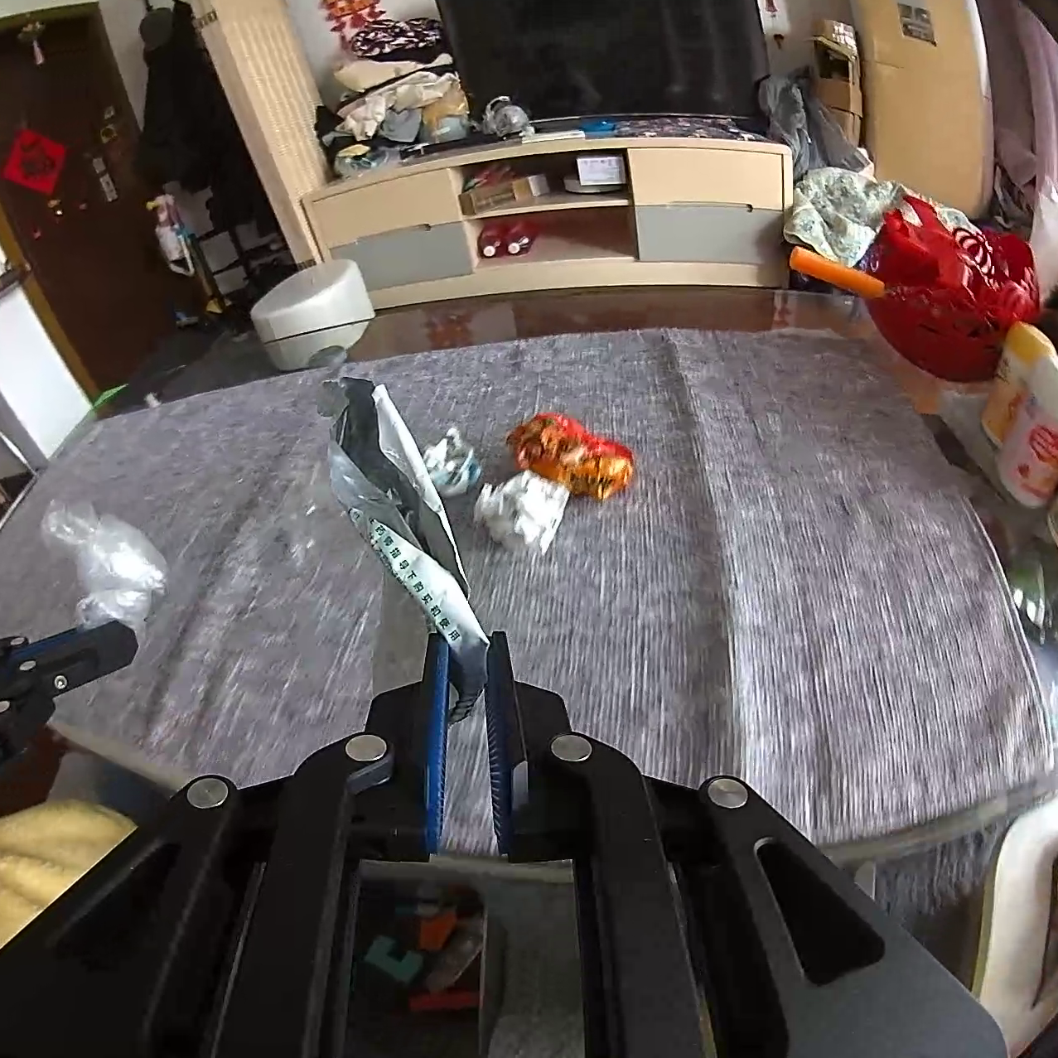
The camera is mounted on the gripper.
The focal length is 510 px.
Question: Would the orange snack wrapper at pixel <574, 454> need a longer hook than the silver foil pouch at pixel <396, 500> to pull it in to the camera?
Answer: yes

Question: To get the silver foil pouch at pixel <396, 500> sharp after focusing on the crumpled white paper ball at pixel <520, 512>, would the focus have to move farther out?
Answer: no

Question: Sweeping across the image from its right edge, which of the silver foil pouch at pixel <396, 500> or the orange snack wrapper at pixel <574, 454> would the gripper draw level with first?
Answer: the orange snack wrapper

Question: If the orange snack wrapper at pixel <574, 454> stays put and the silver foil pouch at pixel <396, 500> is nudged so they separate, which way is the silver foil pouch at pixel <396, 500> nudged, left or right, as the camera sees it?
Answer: left

